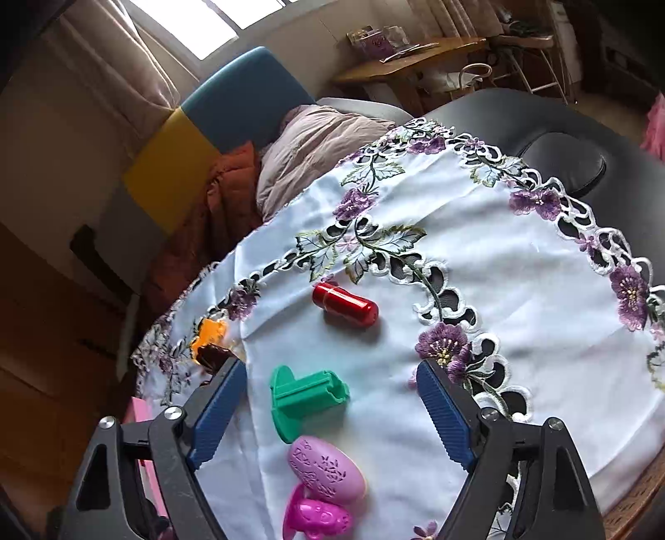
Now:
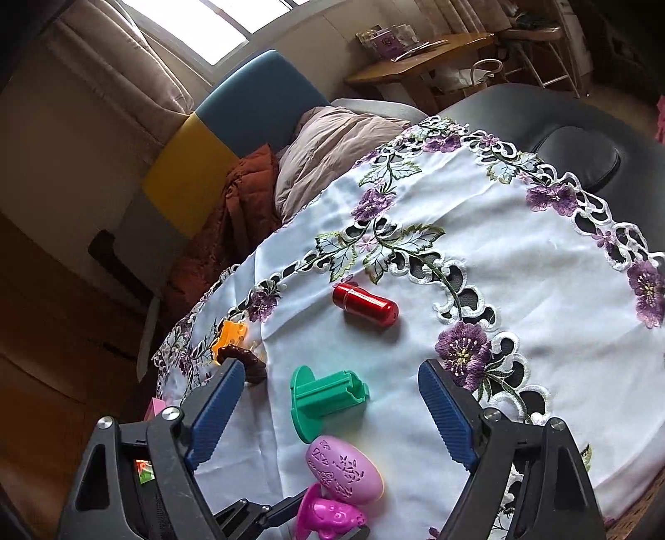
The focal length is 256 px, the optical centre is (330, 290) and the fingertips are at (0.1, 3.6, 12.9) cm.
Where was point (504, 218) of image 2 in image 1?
[487, 220]
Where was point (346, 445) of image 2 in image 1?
[327, 446]
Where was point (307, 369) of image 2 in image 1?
[286, 369]
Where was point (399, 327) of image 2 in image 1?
[379, 328]
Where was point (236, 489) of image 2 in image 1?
[219, 490]
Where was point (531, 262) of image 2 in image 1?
[513, 265]
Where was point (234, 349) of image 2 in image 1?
[213, 348]
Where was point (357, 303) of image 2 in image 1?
[337, 303]
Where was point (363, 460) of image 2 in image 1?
[345, 460]
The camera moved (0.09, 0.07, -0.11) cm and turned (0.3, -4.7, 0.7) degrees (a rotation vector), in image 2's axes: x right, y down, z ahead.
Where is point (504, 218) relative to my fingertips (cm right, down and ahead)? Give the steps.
Match in image 1: (487, 220)
Lens distortion: too large to triangulate
Estimated depth ≈ 19.9 cm
Right of the camera ≈ 16.9 cm
Down from the camera ≈ -7.0 cm
Offset = (right, down, depth) - fingertips = (16.9, -7.0, 19.9) - (0.1, 3.6, 12.9) = (16.8, -10.6, 7.0) cm
Between the fingers? no
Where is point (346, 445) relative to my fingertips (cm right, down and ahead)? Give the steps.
Match in image 1: (327, 446)
Lens distortion: too large to triangulate
Estimated depth ≈ 17.4 cm
Right of the camera ≈ 1.2 cm
Down from the camera ≈ 12.2 cm
Offset = (right, down, depth) - fingertips = (1.2, 12.2, 17.4) - (0.1, 3.6, 12.9) = (1.1, 8.6, 4.5) cm
Between the fingers? no
